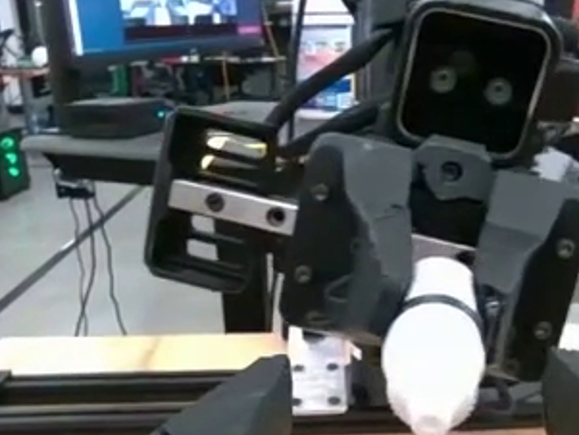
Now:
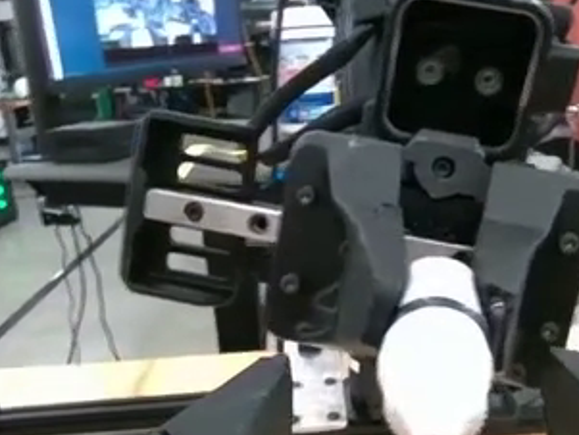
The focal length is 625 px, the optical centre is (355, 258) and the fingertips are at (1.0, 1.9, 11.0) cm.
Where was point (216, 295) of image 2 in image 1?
[230, 282]
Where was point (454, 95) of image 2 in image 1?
[466, 103]
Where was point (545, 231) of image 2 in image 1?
[542, 237]
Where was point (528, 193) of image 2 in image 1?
[528, 200]
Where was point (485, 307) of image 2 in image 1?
[481, 305]
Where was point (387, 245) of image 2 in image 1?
[395, 243]
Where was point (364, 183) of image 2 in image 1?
[376, 184]
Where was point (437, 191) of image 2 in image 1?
[444, 194]
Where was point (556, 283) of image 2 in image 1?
[551, 286]
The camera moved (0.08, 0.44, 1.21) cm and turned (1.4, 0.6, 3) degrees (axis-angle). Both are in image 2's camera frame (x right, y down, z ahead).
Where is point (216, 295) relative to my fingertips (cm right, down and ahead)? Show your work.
Same point in image 1: (230, 282)
Lens distortion: small
Without the rotation = (230, 282) rotated by (-1.4, -0.6, -3) degrees = (225, 304)
Parallax in x = 225 - 216 = 9 px, too small to triangulate
Depth ≈ 20.2 cm
Right of the camera = (x - centre x) · depth / focal length = (216 - 355) · 20.2 / 625 = -4.5 cm
Down from the camera = (y - centre y) · depth / focal length = (295 - 258) · 20.2 / 625 = 1.2 cm
Offset = (right, down, depth) - fingertips = (-4.5, 1.2, 20.2) - (1.0, 1.9, 11.0) = (-5.5, -0.7, 9.2) cm
Between the fingers? no
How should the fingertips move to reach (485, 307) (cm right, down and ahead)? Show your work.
Same point in image 1: (481, 305)
Lens distortion: small
Without the rotation = (481, 305) rotated by (-1.4, -0.6, -3) degrees = (477, 314)
Parallax in x = 477 - 485 = -8 px, too small to triangulate
Depth ≈ 12.7 cm
Right of the camera = (x - centre x) · depth / focal length = (485 - 355) · 12.7 / 625 = 2.6 cm
Down from the camera = (y - centre y) · depth / focal length = (307 - 258) · 12.7 / 625 = 1.0 cm
Offset = (right, down, depth) - fingertips = (2.6, 1.0, 12.7) - (1.0, 1.9, 11.0) = (1.6, -0.9, 1.7) cm
Between the fingers? no
